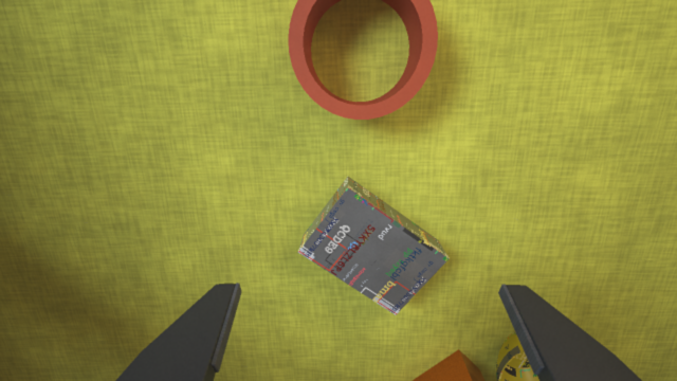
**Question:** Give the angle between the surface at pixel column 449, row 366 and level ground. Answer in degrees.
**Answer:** 90

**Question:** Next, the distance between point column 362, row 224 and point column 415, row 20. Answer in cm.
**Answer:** 14.9

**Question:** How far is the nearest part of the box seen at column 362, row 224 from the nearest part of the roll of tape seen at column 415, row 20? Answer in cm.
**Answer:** 5.3

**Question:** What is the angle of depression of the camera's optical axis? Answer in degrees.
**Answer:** 72

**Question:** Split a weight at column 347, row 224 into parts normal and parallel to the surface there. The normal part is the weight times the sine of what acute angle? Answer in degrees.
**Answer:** 90

